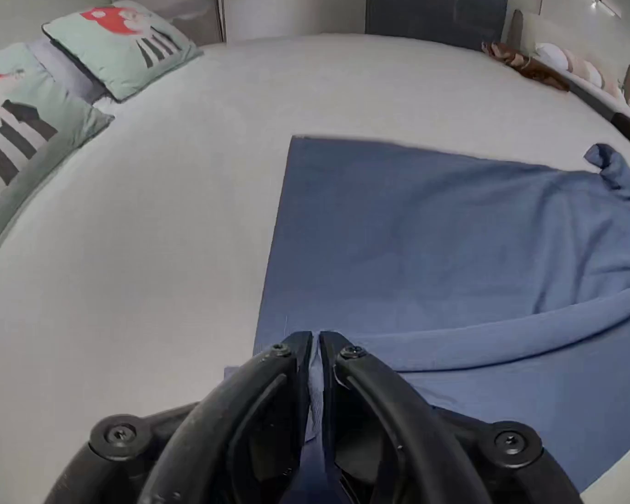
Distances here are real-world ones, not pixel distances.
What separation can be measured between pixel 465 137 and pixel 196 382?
0.35m

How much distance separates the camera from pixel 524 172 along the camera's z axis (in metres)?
0.21

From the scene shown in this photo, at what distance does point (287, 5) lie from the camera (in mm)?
1606

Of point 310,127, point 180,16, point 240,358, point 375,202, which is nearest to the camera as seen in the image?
point 240,358

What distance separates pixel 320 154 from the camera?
0.772ft

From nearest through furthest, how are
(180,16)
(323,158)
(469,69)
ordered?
(323,158) → (469,69) → (180,16)

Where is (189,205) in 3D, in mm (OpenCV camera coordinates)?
(-108, -38, 206)

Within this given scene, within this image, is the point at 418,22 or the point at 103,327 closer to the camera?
the point at 103,327

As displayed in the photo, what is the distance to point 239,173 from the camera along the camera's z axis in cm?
22.8

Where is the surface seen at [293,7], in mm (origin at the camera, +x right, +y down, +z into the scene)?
(-208, -2158, 1621)

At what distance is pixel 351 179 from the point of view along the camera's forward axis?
0.21 m

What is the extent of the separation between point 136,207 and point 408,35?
276.4 cm

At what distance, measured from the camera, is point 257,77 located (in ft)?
1.37

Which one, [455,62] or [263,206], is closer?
[263,206]

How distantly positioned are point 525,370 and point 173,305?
22.2 cm

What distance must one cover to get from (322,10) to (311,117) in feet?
7.86

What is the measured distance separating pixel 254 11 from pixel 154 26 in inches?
73.91

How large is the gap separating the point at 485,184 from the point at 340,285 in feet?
0.55

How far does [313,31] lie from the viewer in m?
1.81

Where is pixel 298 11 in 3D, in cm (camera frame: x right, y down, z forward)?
(-16.2, -213.1, 165.5)

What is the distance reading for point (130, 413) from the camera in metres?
0.11

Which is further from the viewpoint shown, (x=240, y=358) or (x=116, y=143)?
(x=116, y=143)

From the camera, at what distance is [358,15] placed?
1679mm
